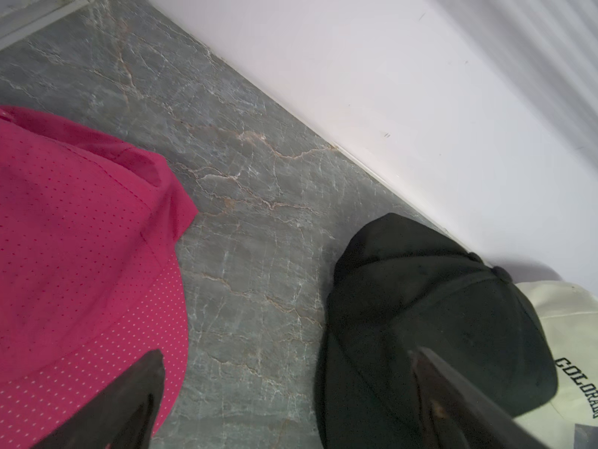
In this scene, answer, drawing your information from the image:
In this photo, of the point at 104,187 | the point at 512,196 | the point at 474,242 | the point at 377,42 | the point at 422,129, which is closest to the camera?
the point at 104,187

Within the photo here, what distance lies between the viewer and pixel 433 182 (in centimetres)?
38.3

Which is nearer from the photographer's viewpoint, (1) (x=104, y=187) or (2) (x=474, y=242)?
(1) (x=104, y=187)

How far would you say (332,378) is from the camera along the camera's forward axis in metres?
0.219

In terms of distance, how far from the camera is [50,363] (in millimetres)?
130

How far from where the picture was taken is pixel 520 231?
40.3 centimetres

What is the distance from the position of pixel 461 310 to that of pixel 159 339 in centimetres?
22.1

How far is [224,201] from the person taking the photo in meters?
0.243

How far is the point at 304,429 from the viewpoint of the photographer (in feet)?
0.701

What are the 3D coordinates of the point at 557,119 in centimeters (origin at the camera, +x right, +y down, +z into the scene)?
(27.7, -10.6, 29.0)

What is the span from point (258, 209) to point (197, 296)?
0.323 ft

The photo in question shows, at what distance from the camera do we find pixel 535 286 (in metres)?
0.397

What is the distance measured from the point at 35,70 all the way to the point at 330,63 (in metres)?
0.290

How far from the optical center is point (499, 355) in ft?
0.631

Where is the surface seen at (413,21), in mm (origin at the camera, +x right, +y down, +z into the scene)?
(115, -192, 261)

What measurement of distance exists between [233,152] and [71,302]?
18.6cm

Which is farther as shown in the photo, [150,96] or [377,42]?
[377,42]

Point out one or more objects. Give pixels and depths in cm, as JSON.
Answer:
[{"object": "pink cap", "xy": [37, 252], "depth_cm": 11.4}]
